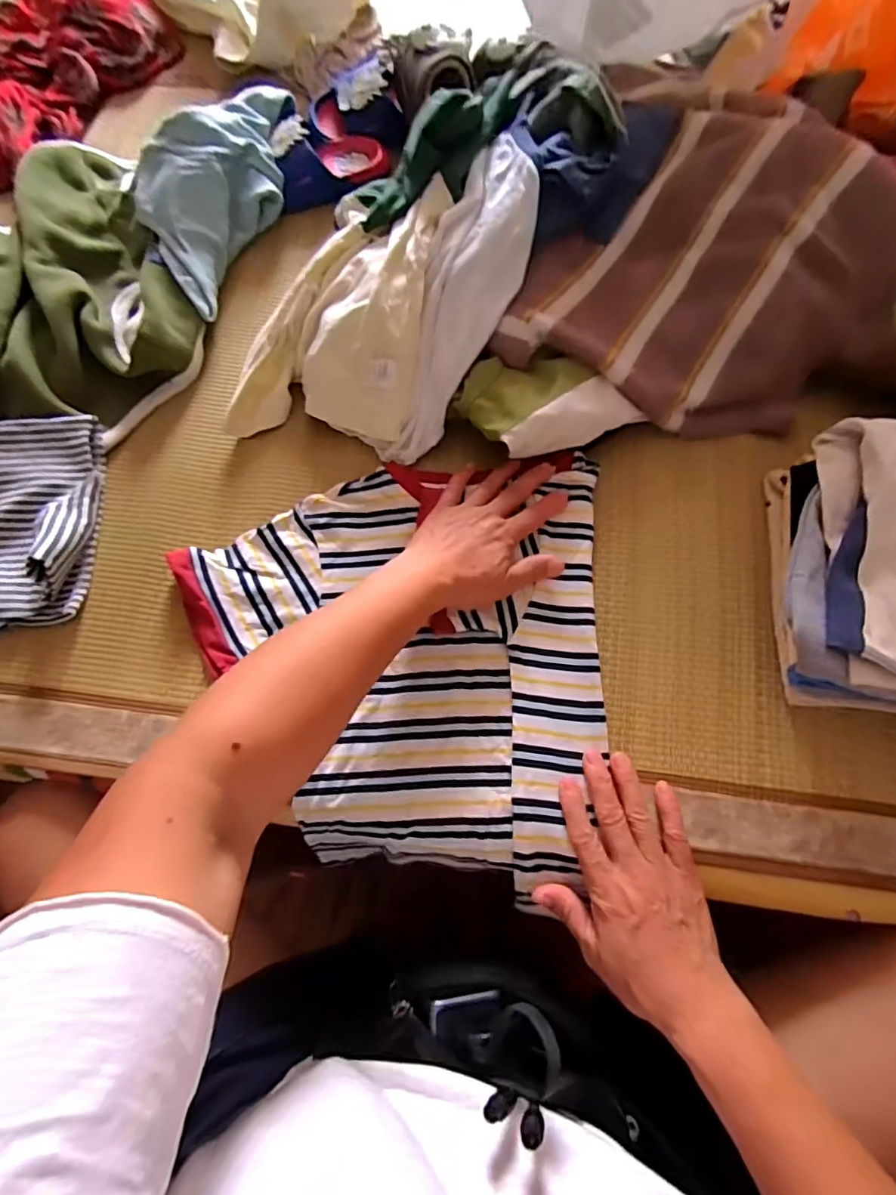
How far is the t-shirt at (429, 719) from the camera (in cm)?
46.5
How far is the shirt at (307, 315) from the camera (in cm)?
52.0
